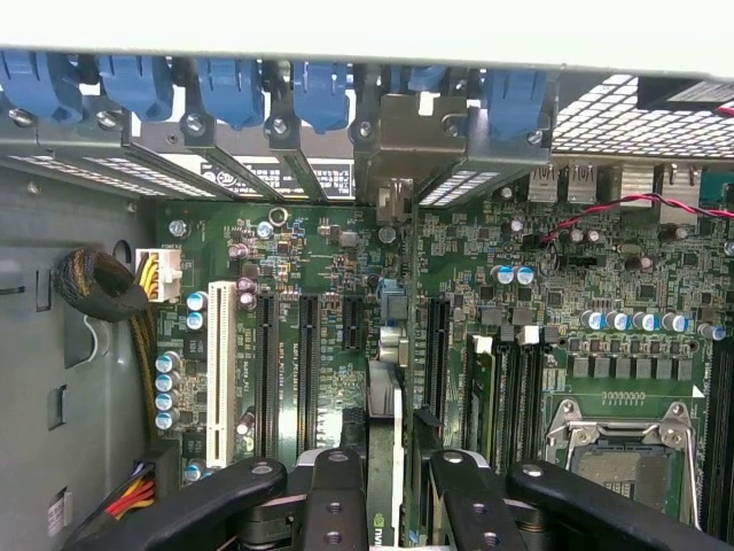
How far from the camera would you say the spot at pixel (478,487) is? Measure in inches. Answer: It's roughly 3.7in from the lens.
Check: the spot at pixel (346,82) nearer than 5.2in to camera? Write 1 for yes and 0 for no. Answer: 1
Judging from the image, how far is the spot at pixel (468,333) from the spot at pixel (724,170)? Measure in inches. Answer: About 5.2in apart.
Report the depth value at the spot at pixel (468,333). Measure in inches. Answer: I'd say 8.6in.
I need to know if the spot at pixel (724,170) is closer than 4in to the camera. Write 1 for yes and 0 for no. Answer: 0
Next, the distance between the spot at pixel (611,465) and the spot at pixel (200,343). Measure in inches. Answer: The distance is about 8.3in.
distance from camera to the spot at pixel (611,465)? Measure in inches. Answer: 8.7in.
